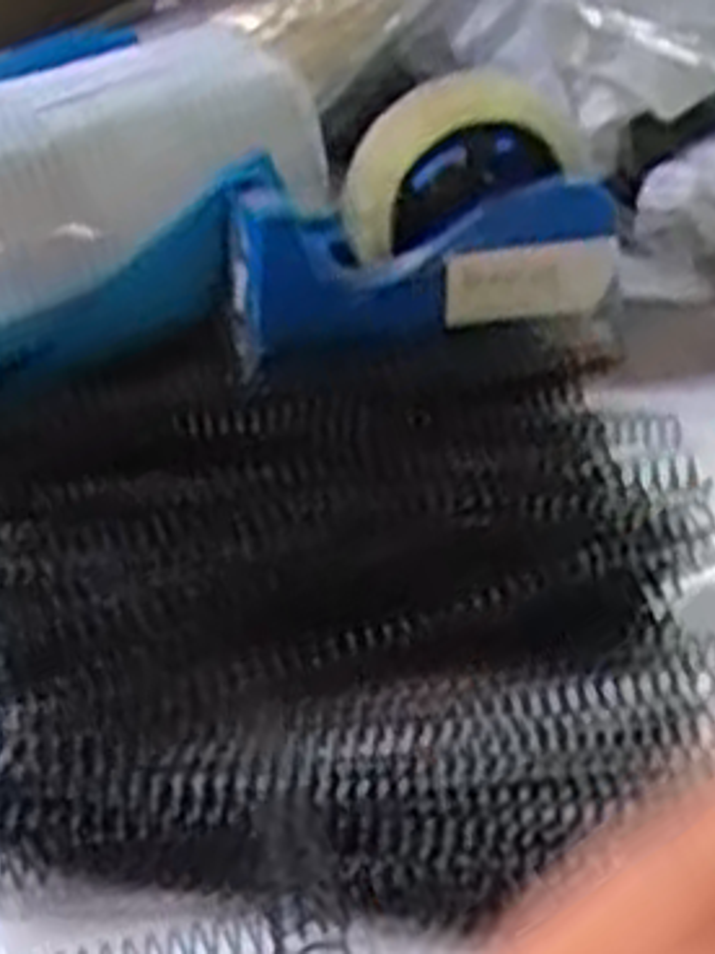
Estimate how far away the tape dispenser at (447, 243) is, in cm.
69.0
